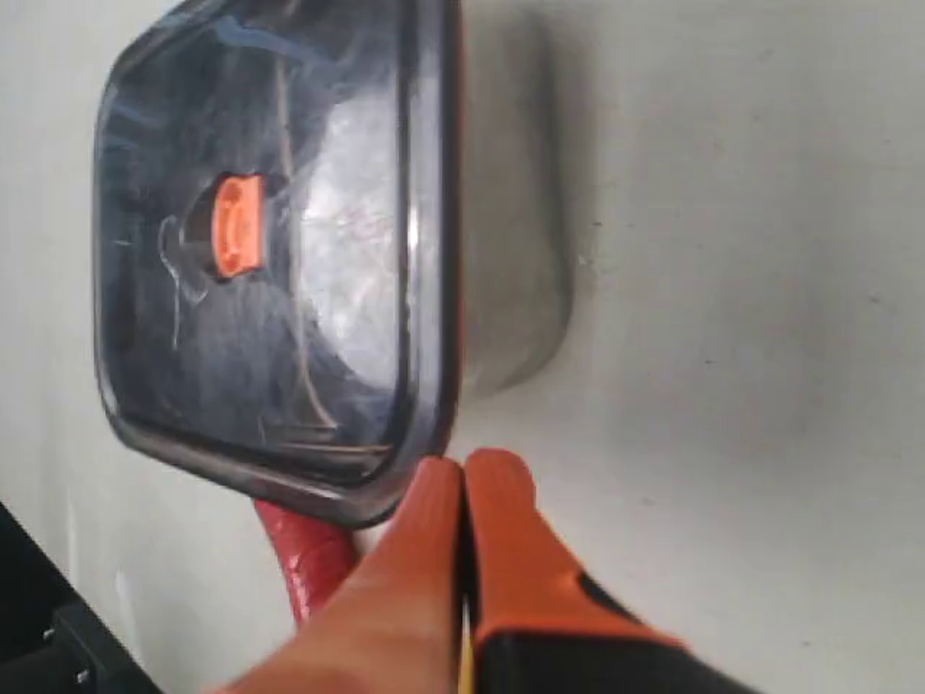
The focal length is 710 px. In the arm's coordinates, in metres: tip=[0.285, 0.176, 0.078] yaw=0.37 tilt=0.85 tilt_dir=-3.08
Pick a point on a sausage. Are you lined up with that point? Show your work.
Sausage: at (304, 557)
Going straight down, the gripper lands at: (726, 423)
Error right in the image ≈ -0.159 m
Error up in the image ≈ -0.086 m
Image right, in the arm's axes = (cos(yaw), sin(yaw)) = (cos(0.37), sin(0.37)) = (0.932, 0.362)
Image up, in the arm's axes = (-sin(yaw), cos(yaw)) = (-0.362, 0.932)
Move = error right × image right + error up × image up = -0.159 × (0.932, 0.362) + (-0.086) × (-0.362, 0.932) = (-0.117, -0.138) m
New position = tip + move = (0.285, 0.176) + (-0.117, -0.138) = (0.168, 0.038) m
Length of the move = √((-0.117)² + (-0.138)²) = 0.181 m
Lined up (within 0.02 m)? 0.181 ≥ 0.02, so no
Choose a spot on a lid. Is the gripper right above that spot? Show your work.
Lid: at (276, 230)
Going straight down, the gripper lands at: (726, 423)
Error right in the image ≈ -0.084 m
Error up in the image ≈ 0.046 m
Image right, in the arm's axes = (cos(yaw), sin(yaw)) = (cos(0.37), sin(0.37)) = (0.932, 0.362)
Image up, in the arm's axes = (-sin(yaw), cos(yaw)) = (-0.362, 0.932)
Move = error right × image right + error up × image up = -0.084 × (0.932, 0.362) + 0.046 × (-0.362, 0.932) = (-0.095, 0.012) m
New position = tip + move = (0.285, 0.176) + (-0.095, 0.012) = (0.190, 0.188) m
Length of the move = √((-0.095)² + 0.012²) = 0.096 m
Lined up (within 0.02 m)? 0.096 ≥ 0.02, so no
